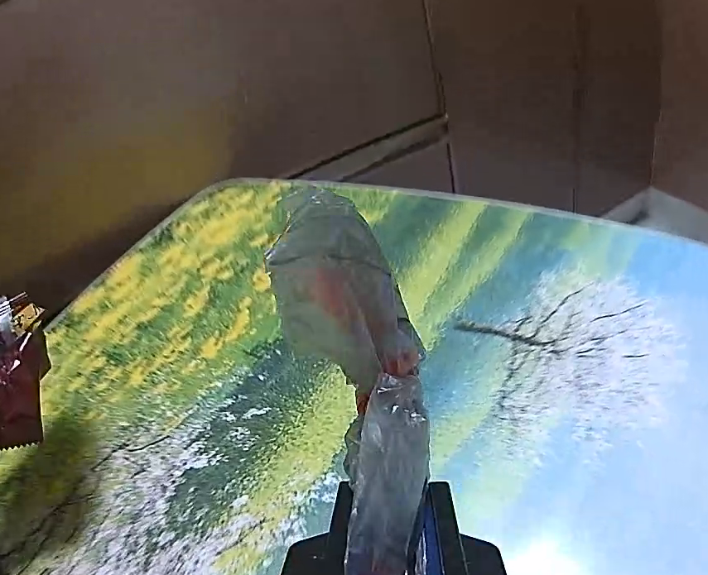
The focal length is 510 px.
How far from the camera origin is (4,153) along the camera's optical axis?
1.236 feet

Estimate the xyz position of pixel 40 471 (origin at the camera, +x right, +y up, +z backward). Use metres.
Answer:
(-0.197, -0.104, -0.258)

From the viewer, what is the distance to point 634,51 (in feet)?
2.62

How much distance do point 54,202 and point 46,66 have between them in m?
0.13

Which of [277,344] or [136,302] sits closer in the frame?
[277,344]

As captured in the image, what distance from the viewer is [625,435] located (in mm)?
193

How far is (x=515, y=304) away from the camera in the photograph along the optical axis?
0.898ft

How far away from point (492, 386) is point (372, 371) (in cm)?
14.4

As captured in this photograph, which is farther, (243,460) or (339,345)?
(243,460)

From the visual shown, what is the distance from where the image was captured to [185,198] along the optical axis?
19.97 inches

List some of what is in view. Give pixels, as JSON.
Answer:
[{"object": "clear crinkled plastic bag", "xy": [373, 384]}]

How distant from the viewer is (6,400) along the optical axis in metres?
0.21

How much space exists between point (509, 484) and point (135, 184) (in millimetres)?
436

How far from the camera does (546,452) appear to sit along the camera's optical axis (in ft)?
0.65

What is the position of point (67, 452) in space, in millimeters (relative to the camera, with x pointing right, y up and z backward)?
(-177, -93, -264)

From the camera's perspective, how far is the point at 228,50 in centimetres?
45.9

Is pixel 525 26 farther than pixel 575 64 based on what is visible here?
No

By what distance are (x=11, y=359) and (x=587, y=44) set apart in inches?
34.35
